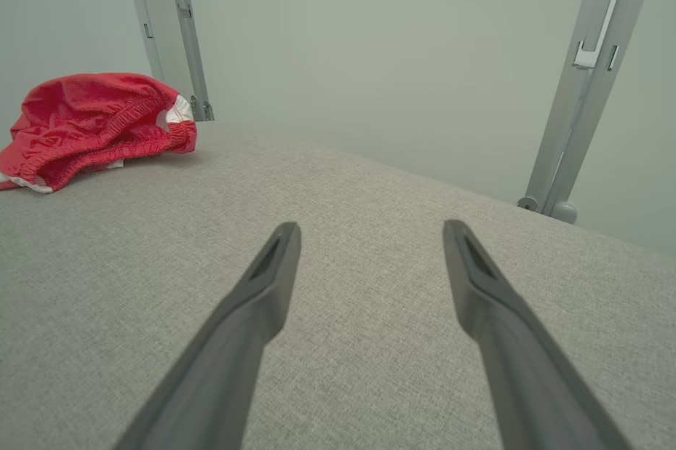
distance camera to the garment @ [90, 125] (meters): 0.406
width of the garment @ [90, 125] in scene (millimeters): 103
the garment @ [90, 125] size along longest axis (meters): 0.216
